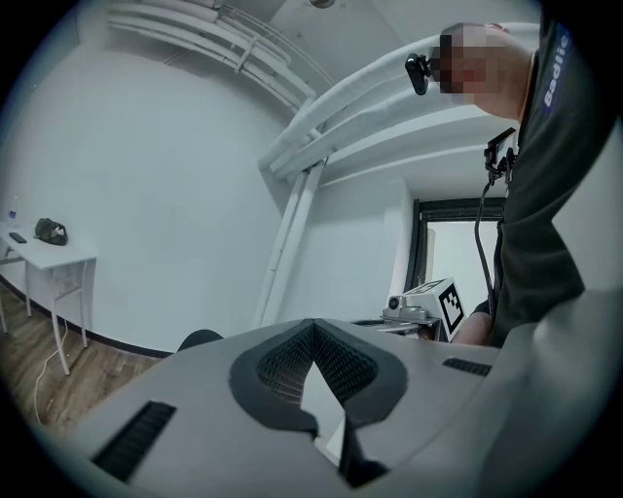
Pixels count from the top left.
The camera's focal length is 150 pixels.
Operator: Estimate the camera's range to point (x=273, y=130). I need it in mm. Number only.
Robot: 1411
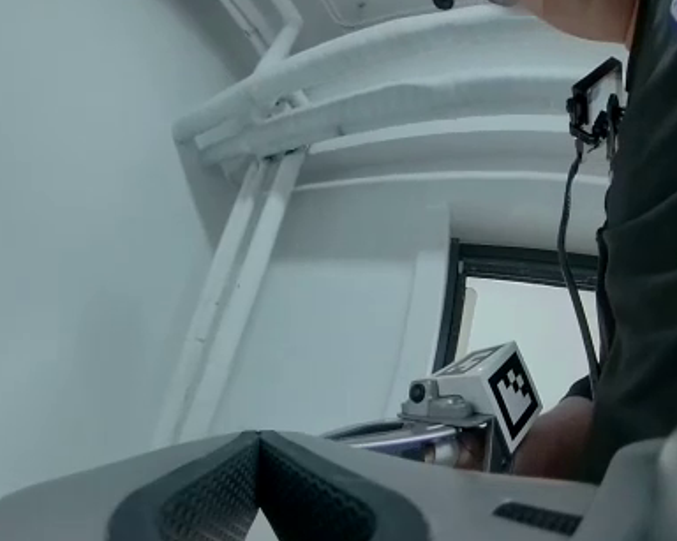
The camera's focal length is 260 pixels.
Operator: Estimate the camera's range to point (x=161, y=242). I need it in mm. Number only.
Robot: 1114
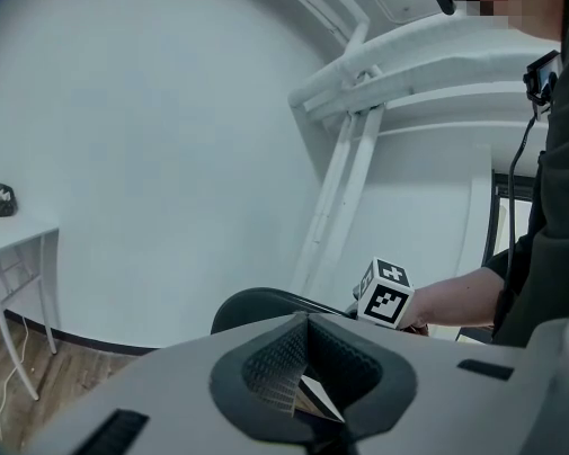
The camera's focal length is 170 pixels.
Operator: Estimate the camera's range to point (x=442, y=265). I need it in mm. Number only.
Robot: 578
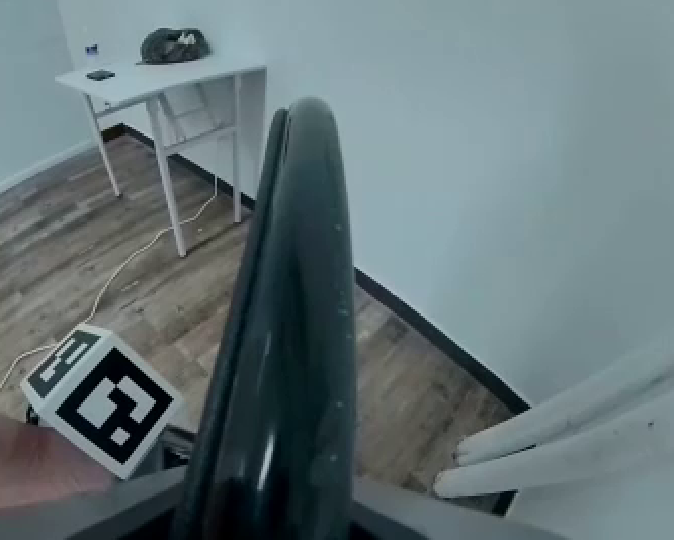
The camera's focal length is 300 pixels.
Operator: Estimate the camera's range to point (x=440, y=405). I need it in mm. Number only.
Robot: 1152
